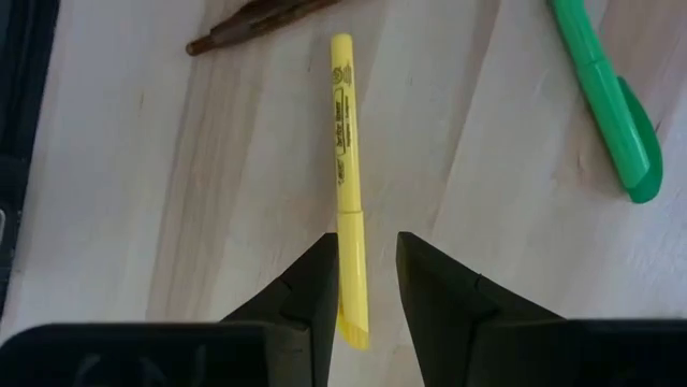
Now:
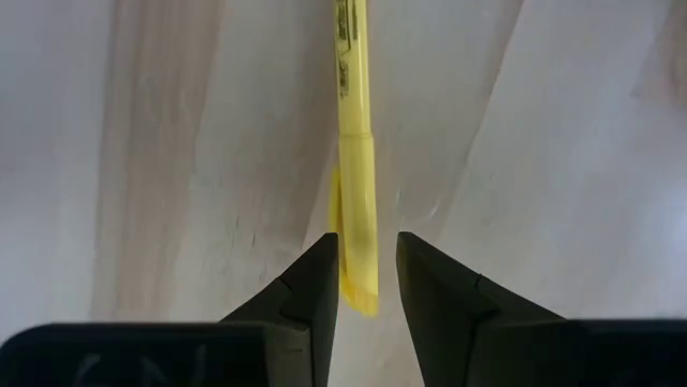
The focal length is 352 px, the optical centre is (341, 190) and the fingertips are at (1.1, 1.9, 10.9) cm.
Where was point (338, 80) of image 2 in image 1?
[337, 173]
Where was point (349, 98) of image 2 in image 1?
[345, 184]
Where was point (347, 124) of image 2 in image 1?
[343, 202]
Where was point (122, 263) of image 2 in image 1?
[169, 301]
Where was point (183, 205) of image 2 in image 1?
[219, 258]
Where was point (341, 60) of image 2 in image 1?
[339, 159]
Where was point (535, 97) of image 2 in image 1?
[482, 176]
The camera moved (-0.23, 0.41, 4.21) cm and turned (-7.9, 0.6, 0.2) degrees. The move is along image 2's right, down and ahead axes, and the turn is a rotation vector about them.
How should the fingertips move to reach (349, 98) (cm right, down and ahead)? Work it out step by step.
Same point in image 1: (345, 184)
Lens distortion: small
With the camera's turn undone = (345, 184) rotated by (7.9, -0.6, -0.2) degrees = (341, 135)
Shift in y = 135 - 98 = 37 px
Pixels from centre = 135 - 190 = -55 px
Depth = (focal length * move down - pixels from centre * move ahead) / shift = (352 * 0.41 - (-55) * 4.21) / 37 = (144.32 - (-231.55)) / 37 = 375.87 / 37 = 10.2 cm
Right of the camera = (x - centre x) * depth / focal length = (349 - 341) * 10.2 / 352 = 0.2 cm
Down from the camera = (y - centre y) * depth / focal length = (98 - 190) * 10.2 / 352 = -2.7 cm
Offset = (right, down, depth) - fingertips = (0.2, -2.7, 10.2) - (1.1, 1.9, 10.9) = (-0.9, -4.6, -0.7) cm
Between the fingers? no
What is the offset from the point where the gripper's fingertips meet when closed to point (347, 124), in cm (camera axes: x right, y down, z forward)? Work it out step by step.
Same point in image 1: (343, 202)
Lens distortion: small
With the camera's turn undone = (343, 202) rotated by (7.9, -0.6, -0.2) degrees = (339, 153)
Shift in y = 153 - 124 = 29 px
Pixels from centre = 153 - 190 = -37 px
Depth = (focal length * move down - pixels from centre * move ahead) / shift = (352 * 0.41 - (-37) * 4.21) / 29 = (144.32 - (-155.77)) / 29 = 300.09 / 29 = 10.3 cm
Right of the camera = (x - centre x) * depth / focal length = (347 - 341) * 10.3 / 352 = 0.2 cm
Down from the camera = (y - centre y) * depth / focal length = (124 - 190) * 10.3 / 352 = -1.9 cm
Offset = (right, down, depth) - fingertips = (0.2, -1.9, 10.3) - (1.1, 1.9, 10.9) = (-0.9, -3.8, -0.6) cm
Between the fingers? no
